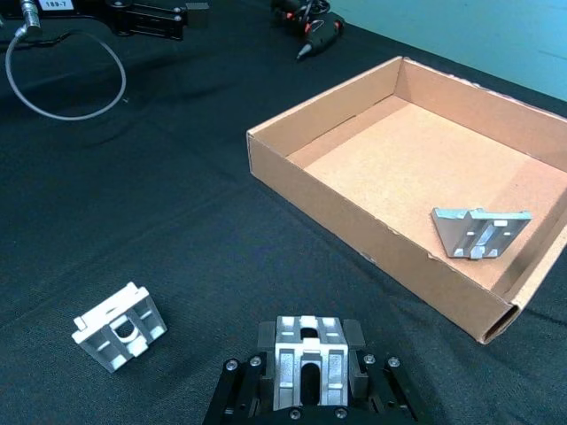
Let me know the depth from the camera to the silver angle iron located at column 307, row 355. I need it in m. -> 0.140 m
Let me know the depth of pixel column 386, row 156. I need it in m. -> 0.302 m
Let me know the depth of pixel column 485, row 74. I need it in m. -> 0.415 m
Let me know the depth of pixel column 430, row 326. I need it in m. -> 0.199 m
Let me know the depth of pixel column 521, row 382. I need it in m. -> 0.179 m
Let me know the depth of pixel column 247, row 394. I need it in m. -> 0.118 m
